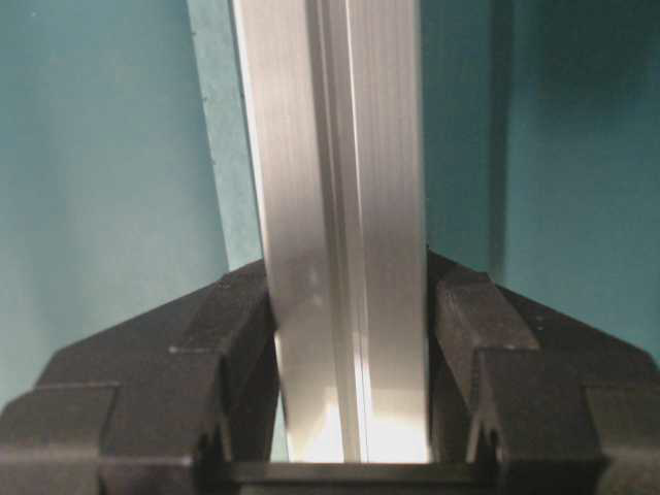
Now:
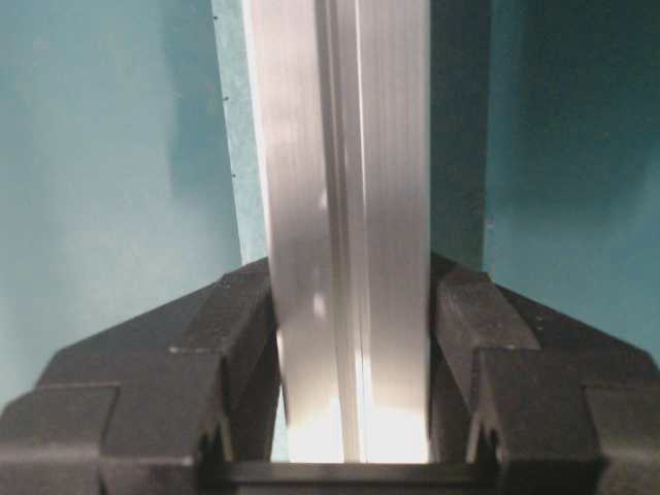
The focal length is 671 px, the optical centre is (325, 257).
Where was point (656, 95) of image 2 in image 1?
[553, 87]
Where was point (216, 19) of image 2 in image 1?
[194, 35]
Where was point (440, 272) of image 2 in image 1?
on the gripper
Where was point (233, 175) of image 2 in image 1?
[213, 162]
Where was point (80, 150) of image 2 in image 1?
[88, 144]
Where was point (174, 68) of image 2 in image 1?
[162, 75]
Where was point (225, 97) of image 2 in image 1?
[204, 97]
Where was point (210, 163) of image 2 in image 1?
[194, 152]
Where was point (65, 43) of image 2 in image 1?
[74, 58]
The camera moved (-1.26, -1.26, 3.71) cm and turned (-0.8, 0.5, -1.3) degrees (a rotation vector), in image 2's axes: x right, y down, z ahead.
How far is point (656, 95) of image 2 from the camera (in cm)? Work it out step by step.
In image 1: (553, 87)
Lens distortion: small
With the camera's turn undone = (553, 87) rotated by (0.8, -0.5, 1.3) degrees = (551, 83)
Disparity in x = 551 - 656 = -105 px
Pixels from centre = 551 - 325 = 226 px
Depth = (focal length * move right - pixels from centre * move ahead) / disparity = (671 * (-1.26) - 226 * 3.71) / (-105) = (-845.46 - 838.46) / (-105) = -1683.92 / (-105) = 16.0 cm
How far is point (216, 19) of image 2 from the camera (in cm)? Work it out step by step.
In image 1: (194, 35)
Lens distortion: small
With the camera's turn undone = (194, 35) rotated by (0.8, -0.5, 1.3) degrees = (192, 21)
Disparity in x = 192 - 216 = -24 px
Pixels from centre = 192 - 325 = -133 px
Depth = (focal length * move right - pixels from centre * move ahead) / disparity = (671 * (-1.26) - (-133) * 3.71) / (-24) = (-845.46 - (-493.43)) / (-24) = -352.03 / (-24) = 14.7 cm
